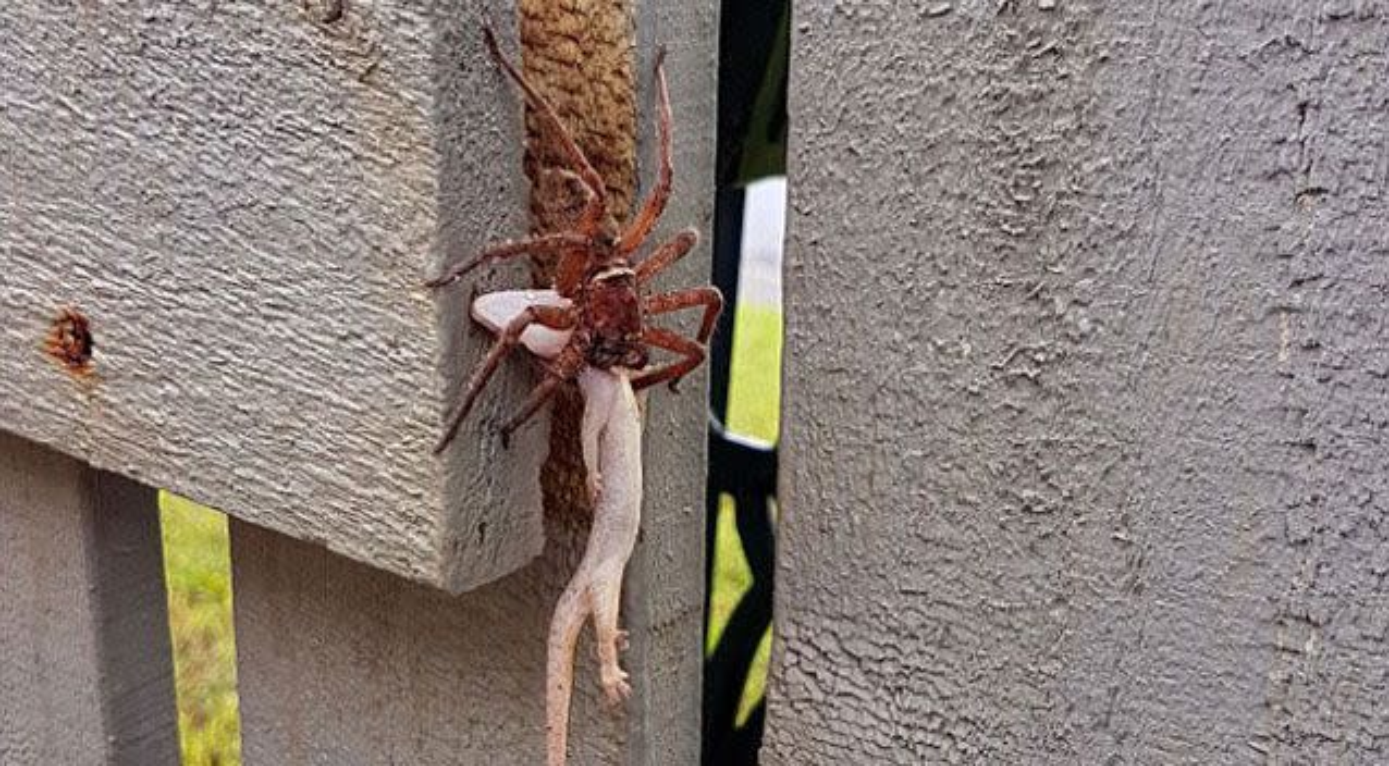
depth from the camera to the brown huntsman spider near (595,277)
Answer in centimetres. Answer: 72.7 cm.
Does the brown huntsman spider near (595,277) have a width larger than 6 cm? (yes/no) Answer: Yes.
